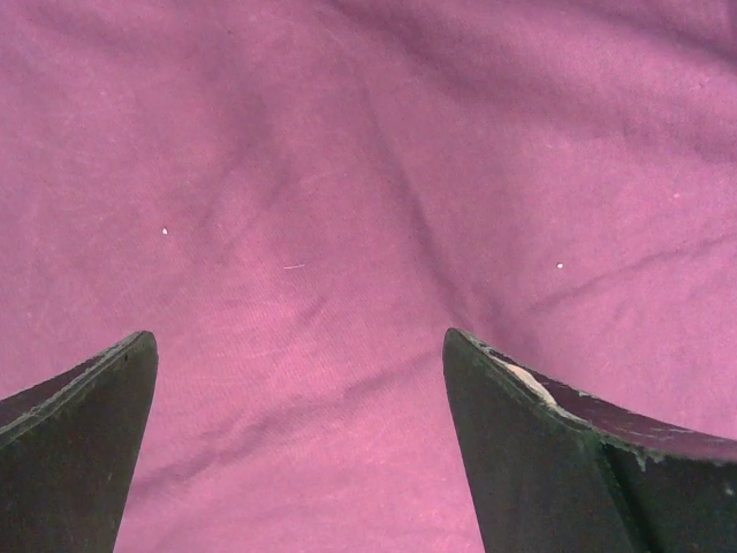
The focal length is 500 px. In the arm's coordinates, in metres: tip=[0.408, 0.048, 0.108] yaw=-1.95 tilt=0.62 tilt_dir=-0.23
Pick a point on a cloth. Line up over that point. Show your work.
Cloth: at (294, 183)
Spot straight below the gripper: (319, 264)
Gap right in the picture ≈ -0.011 m
Gap up in the picture ≈ 0.039 m
Picture right, in the arm's axes = (cos(yaw), sin(yaw)) = (cos(-1.95), sin(-1.95)) = (-0.370, -0.929)
Picture up, in the arm's axes = (-sin(yaw), cos(yaw)) = (0.929, -0.370)
Move = gap right * picture right + gap up * picture up = -0.011 * (-0.370, -0.929) + 0.039 * (0.929, -0.370) = (0.040, -0.004) m
New position = tip + move = (0.408, 0.048) + (0.040, -0.004) = (0.448, 0.044) m
Length of the move = sqrt(0.040^2 + (-0.004)^2) = 0.040 m
Lined up before moving (within 0.02 m)? 0.040 >= 0.02, so no
